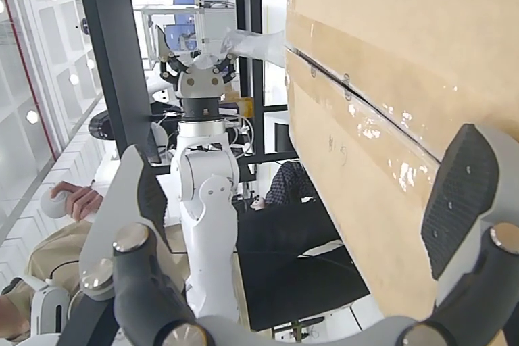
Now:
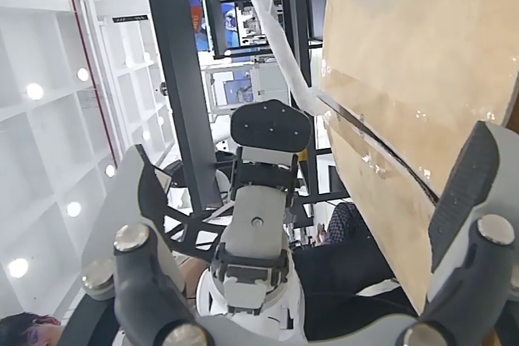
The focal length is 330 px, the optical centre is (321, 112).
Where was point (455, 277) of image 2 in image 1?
on the gripper
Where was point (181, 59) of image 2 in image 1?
out of view
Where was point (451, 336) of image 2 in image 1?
on the gripper
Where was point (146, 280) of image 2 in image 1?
on the gripper
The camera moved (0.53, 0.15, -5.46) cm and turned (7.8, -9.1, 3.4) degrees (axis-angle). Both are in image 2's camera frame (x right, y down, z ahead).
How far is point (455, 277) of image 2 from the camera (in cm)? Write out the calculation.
Same point in image 1: it moves with the camera, so can't triangulate
Depth by eye ≈ 6.9 cm
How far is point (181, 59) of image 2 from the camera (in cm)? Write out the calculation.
Same point in image 1: out of view, so can't triangulate
Depth by eye ≈ 80.7 cm
